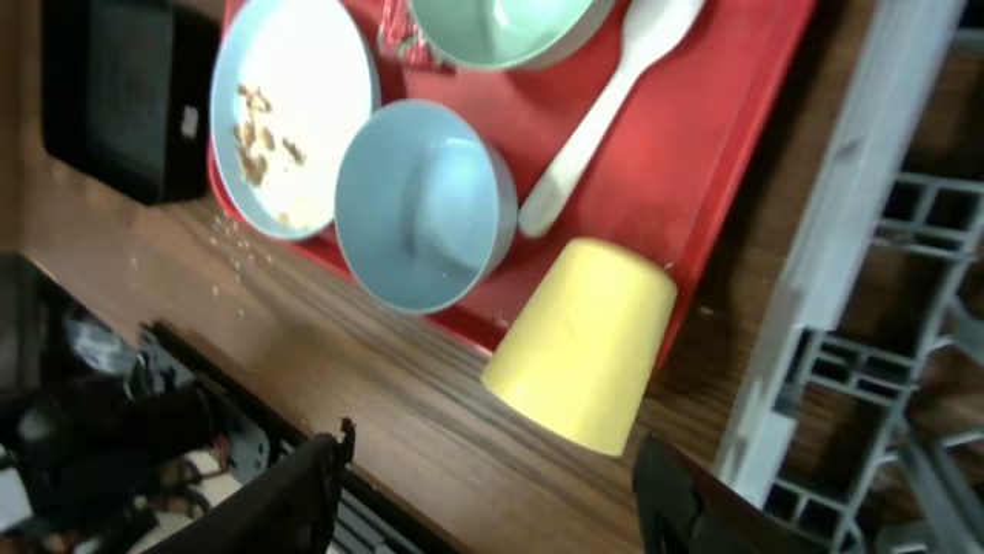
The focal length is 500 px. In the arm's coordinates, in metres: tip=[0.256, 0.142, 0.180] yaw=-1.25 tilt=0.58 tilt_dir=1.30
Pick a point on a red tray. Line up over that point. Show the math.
Red tray: at (654, 194)
Going straight down, the gripper lands at: (640, 323)
Error right in the picture ≈ -0.007 m, ignoring height (the point only appears right of the landing spot because of the viewpoint)
Error up in the picture ≈ 0.058 m
Picture right, in the arm's axes = (cos(yaw), sin(yaw)) = (cos(-1.25), sin(-1.25)) = (0.315, -0.949)
Picture up, in the arm's axes = (-sin(yaw), cos(yaw)) = (0.949, 0.315)
Move = error right × picture right + error up × picture up = -0.007 × (0.315, -0.949) + 0.058 × (0.949, 0.315) = (0.053, 0.025) m
Goal = tip + move = (0.256, 0.142) + (0.053, 0.025) = (0.309, 0.167) m
Distance to move = √(0.053² + 0.025²) = 0.059 m
Lined up before moving (within 0.02 m)? 0.059 ≥ 0.02, so no
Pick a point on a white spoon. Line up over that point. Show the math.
White spoon: at (657, 23)
Going straight down, the gripper lands at: (640, 323)
Error right in the picture ≈ -0.006 m, ignoring height (the point only appears right of the landing spot because of the viewpoint)
Error up in the picture ≈ 0.138 m
Picture right, in the arm's axes = (cos(yaw), sin(yaw)) = (cos(-1.25), sin(-1.25)) = (0.315, -0.949)
Picture up, in the arm's axes = (-sin(yaw), cos(yaw)) = (0.949, 0.315)
Move = error right × picture right + error up × picture up = -0.006 × (0.315, -0.949) + 0.138 × (0.949, 0.315) = (0.129, 0.049) m
Goal = tip + move = (0.256, 0.142) + (0.129, 0.049) = (0.385, 0.191) m
Distance to move = √(0.129² + 0.049²) = 0.138 m
Lined up before moving (within 0.02 m)? 0.138 ≥ 0.02, so no
